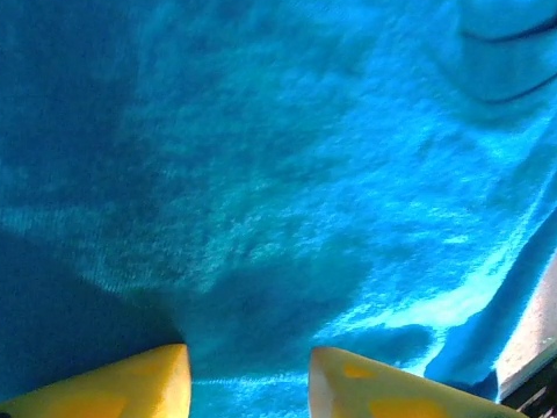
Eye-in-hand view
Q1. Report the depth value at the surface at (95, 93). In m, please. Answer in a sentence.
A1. From where the picture was taken, the surface at (95, 93) is about 0.072 m away.

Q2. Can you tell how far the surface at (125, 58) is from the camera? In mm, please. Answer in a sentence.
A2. The range from the camera to the surface at (125, 58) is 72 mm.

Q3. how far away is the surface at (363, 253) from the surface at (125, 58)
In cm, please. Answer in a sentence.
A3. As the crow flies, the surface at (125, 58) to the surface at (363, 253) is 7.6 cm.

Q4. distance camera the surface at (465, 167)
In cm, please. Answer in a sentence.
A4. The distance between the lens and the surface at (465, 167) is 12.7 cm.

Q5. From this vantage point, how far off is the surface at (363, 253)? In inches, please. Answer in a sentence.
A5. Seen from the camera, the surface at (363, 253) lies at a depth of 4.7 in.

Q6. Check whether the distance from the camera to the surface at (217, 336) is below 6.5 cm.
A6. no

